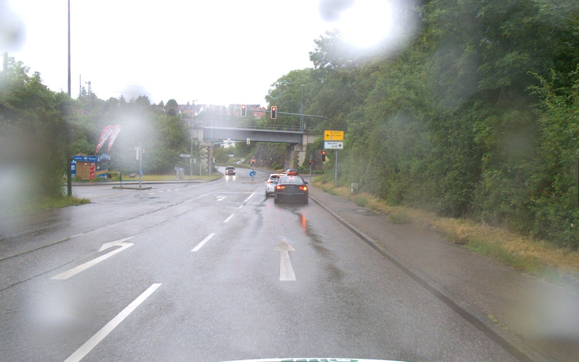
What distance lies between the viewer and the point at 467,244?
449 inches

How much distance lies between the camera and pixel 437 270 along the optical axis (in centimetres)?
777

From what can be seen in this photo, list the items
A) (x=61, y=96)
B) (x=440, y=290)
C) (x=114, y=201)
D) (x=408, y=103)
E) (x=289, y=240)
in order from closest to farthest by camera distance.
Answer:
(x=440, y=290) < (x=289, y=240) < (x=408, y=103) < (x=61, y=96) < (x=114, y=201)

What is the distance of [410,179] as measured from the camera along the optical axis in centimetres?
1841

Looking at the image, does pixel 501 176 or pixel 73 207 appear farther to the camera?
pixel 73 207

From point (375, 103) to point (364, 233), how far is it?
18050 millimetres

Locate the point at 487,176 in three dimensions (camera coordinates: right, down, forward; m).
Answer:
(5.45, -0.05, 13.70)

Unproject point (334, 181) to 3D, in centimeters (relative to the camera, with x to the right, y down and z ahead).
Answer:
(360, 25, 4397)

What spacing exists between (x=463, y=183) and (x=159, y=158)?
230 ft

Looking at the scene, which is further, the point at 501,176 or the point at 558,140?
the point at 501,176

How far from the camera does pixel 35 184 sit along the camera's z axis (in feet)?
67.4

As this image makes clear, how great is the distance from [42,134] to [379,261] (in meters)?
18.6

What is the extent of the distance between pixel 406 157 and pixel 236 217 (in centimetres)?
781

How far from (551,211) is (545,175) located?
2.46 feet

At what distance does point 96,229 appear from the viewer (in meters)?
13.3

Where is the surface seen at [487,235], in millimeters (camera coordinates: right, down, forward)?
(4522, 1282, 11412)

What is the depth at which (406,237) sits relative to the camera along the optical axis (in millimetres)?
11916

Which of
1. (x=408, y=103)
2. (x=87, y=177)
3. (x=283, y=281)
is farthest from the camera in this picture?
(x=87, y=177)

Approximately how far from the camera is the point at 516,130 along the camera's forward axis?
11914 millimetres

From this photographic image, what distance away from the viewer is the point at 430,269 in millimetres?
7652

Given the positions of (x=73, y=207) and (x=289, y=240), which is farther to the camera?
(x=73, y=207)

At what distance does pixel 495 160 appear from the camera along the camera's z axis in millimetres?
12517

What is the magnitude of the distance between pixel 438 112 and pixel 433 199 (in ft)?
9.25
